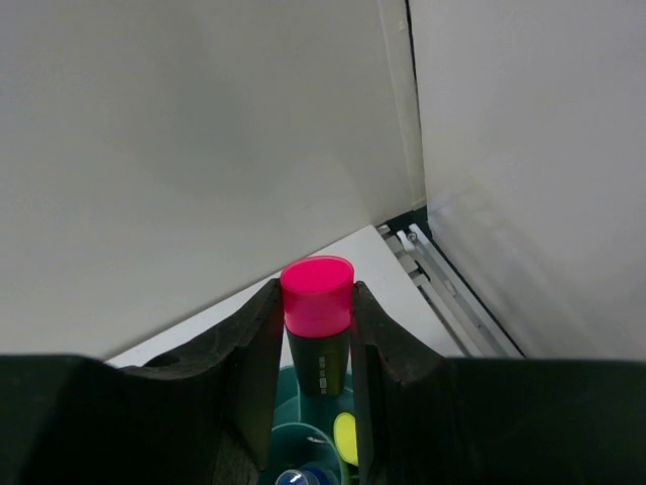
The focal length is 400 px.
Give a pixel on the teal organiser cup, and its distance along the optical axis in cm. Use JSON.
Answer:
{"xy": [293, 431], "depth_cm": 24.3}

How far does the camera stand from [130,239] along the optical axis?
0.320m

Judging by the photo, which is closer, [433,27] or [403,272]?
[433,27]

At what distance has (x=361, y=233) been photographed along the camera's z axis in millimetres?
450

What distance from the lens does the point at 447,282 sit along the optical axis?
451 millimetres

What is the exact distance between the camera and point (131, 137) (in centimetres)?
25.7

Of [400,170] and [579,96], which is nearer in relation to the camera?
[579,96]

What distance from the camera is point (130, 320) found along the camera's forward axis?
0.397m

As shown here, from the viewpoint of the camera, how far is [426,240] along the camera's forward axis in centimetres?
48.1

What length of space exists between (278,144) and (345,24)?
10.0 centimetres

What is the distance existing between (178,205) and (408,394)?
30.4cm

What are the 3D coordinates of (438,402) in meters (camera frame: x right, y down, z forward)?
(0.009, 0.014, 0.034)

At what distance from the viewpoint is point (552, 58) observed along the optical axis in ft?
0.600

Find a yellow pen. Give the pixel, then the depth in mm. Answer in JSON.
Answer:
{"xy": [346, 435], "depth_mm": 214}

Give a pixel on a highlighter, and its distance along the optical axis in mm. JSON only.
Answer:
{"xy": [317, 321], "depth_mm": 133}

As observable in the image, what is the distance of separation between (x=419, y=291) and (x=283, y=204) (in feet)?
0.529

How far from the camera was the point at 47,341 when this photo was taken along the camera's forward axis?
366mm

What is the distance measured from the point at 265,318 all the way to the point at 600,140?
0.574ft

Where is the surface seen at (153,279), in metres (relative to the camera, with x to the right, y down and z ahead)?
(-0.165, 0.037, 0.366)

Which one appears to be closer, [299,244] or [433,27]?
[433,27]
